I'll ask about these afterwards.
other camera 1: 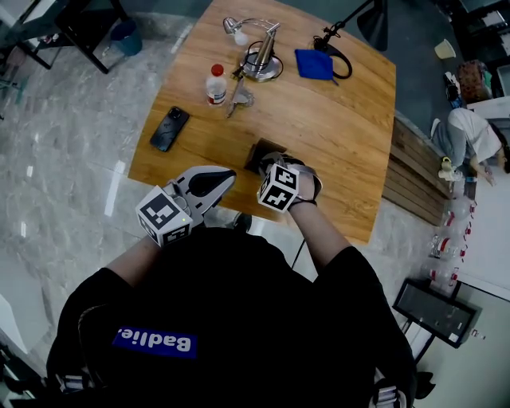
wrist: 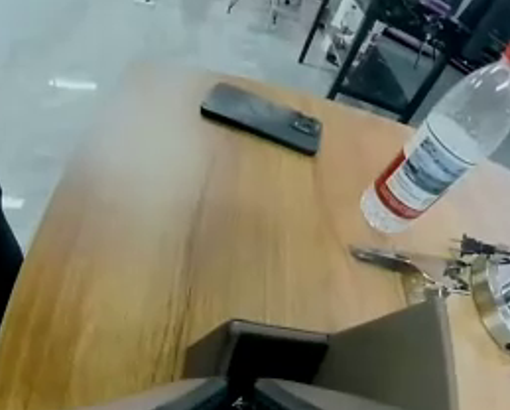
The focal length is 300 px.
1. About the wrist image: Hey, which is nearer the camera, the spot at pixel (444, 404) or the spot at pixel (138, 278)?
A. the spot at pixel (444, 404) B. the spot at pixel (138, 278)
A
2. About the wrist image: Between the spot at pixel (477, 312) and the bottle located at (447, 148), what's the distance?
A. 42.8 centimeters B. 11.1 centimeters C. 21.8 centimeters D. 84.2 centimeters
C
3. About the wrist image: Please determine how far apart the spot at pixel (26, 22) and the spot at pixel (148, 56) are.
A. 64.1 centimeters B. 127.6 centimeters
B
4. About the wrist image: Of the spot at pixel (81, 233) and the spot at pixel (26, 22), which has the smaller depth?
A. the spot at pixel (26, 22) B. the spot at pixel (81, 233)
B
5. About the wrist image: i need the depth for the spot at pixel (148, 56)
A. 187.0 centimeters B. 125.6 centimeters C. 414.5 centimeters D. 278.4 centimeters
A
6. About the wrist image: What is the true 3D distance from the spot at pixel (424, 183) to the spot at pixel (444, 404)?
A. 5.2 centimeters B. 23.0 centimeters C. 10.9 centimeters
B
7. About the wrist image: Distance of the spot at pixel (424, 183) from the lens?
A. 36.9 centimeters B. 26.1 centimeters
B
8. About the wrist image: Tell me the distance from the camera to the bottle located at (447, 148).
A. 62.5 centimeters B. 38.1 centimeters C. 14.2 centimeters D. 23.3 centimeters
D
